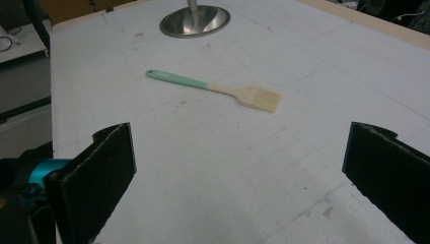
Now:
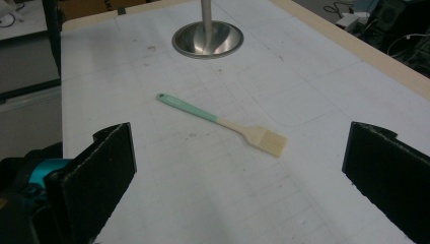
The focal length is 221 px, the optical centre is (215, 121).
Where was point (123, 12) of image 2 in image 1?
[111, 10]
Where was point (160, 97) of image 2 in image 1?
[149, 73]
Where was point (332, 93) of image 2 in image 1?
[323, 52]
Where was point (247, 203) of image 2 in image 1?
[244, 157]
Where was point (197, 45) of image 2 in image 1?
[184, 27]
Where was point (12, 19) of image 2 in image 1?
[9, 43]
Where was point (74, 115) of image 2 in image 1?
[63, 98]
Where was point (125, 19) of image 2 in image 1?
[112, 15]
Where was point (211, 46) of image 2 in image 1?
[199, 26]
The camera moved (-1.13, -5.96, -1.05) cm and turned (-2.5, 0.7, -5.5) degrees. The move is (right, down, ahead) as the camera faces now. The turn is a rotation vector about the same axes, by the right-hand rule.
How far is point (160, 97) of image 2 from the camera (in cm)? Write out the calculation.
Same point in image 1: (149, 73)
Lens distortion: small
With the camera's turn undone = (149, 73) rotated by (2.5, -0.7, 5.5) degrees = (151, 56)
Parallax in y = 56 - 97 = -41 px
Pixels from centre = 56 - 121 = -65 px
Depth = (focal length * move down - pixels from centre * move ahead) / parallax = (221 * (-5.96) - (-65) * (-1.05)) / (-41) = (-1317.16 - 68.25) / (-41) = -1385.41 / (-41) = 33.8 cm
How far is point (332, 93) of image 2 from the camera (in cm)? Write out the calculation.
Same point in image 1: (323, 52)
Lens distortion: small
With the camera's turn undone = (323, 52) rotated by (2.5, -0.7, 5.5) degrees = (328, 52)
Parallax in y = 52 - 93 = -41 px
Pixels from centre = 52 - 121 = -69 px
Depth = (focal length * move down - pixels from centre * move ahead) / parallax = (221 * (-5.96) - (-69) * (-1.05)) / (-41) = (-1317.16 - 72.45) / (-41) = -1389.61 / (-41) = 33.9 cm
